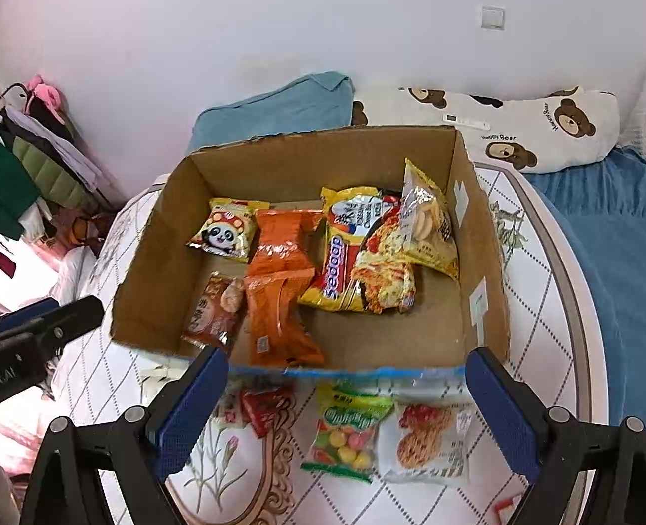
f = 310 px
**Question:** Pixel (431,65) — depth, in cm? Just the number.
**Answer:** 86.2

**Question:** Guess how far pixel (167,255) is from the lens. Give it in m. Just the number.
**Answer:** 0.324

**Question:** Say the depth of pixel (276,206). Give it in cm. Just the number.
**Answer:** 40.7

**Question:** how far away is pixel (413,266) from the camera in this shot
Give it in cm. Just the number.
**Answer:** 29.2

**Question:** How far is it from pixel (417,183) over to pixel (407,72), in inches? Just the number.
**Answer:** 34.5

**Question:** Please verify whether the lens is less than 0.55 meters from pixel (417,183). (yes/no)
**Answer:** Yes

